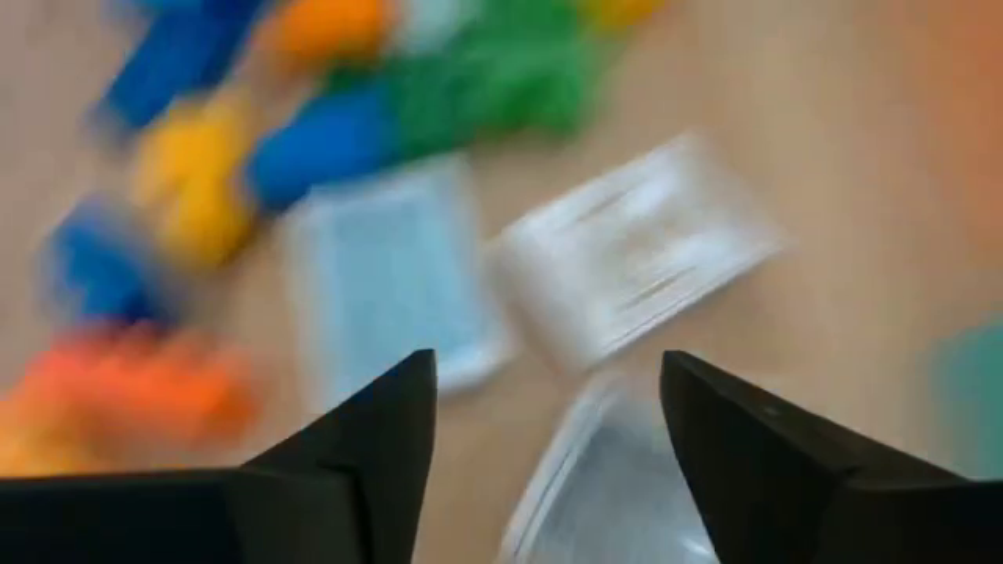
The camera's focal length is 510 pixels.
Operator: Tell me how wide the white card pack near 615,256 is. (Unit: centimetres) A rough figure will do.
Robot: 7
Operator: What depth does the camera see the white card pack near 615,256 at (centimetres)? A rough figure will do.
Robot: 22
